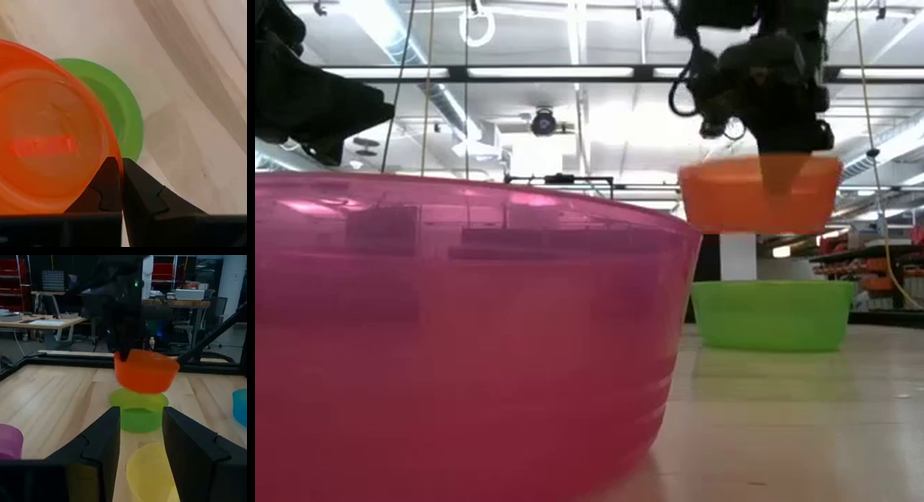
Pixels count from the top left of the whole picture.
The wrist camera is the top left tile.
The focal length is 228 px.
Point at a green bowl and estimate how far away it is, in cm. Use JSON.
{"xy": [124, 112], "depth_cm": 22.0}
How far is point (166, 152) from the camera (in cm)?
22.9
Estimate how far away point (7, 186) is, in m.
0.15
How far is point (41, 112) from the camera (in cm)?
13.6
